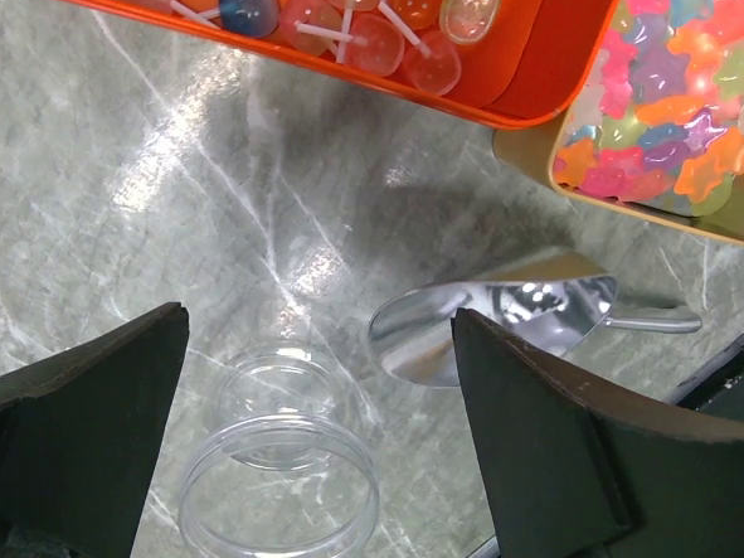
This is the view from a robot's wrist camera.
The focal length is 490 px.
1. How far left or right should I steer the arm to line up with the shiny metal scoop?
right by 3.6 inches
2. how far ahead of the gripper tips is the shiny metal scoop along its axis
1.3 inches
